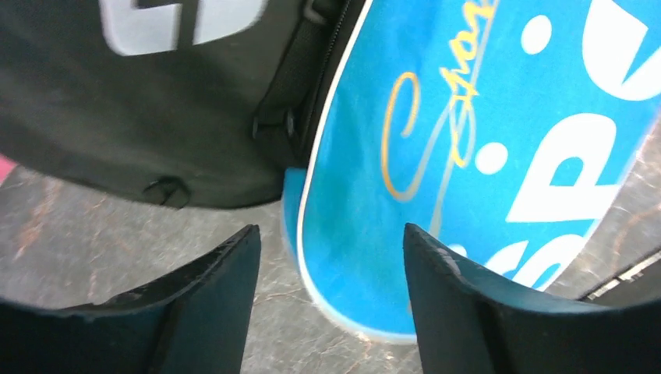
farthest of the spot at [148, 255] and the spot at [173, 84]:
spot at [148, 255]
closest between the spot at [71, 259] and the spot at [310, 336]:
spot at [71, 259]
sensor-to-spot at [616, 153] distance (inches):
8.5
